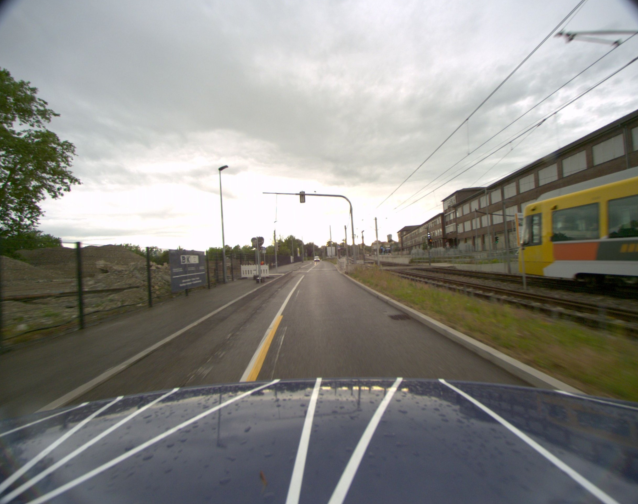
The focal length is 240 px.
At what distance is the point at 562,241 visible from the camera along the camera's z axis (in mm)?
8909

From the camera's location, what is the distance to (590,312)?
6.32 meters

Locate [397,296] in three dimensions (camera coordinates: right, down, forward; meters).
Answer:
(2.81, 1.60, 8.49)

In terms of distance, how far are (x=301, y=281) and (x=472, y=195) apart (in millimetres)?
70367

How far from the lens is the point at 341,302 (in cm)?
867

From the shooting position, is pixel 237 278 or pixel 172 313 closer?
pixel 172 313

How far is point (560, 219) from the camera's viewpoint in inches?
405

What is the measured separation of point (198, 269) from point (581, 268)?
15393 millimetres

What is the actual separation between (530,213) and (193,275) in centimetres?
1507

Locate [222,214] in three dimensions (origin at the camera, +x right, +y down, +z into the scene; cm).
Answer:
(-676, -256, 1670)

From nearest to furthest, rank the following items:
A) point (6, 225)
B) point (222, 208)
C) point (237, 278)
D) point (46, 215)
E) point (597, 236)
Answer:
point (597, 236), point (222, 208), point (237, 278), point (6, 225), point (46, 215)

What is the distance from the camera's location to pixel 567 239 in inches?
352

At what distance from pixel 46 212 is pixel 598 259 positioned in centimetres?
4342

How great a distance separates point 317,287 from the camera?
516 inches

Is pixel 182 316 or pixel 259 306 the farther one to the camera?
pixel 259 306

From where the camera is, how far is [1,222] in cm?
2281

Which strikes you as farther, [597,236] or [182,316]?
[597,236]

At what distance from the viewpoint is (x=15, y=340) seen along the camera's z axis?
4.90m

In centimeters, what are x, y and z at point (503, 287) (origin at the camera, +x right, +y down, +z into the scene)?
(890, 172, 1144)

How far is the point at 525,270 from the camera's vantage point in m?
10.2

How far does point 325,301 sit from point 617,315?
815 centimetres

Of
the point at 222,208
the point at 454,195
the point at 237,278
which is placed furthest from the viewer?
the point at 454,195

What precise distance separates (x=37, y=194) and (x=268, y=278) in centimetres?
2550
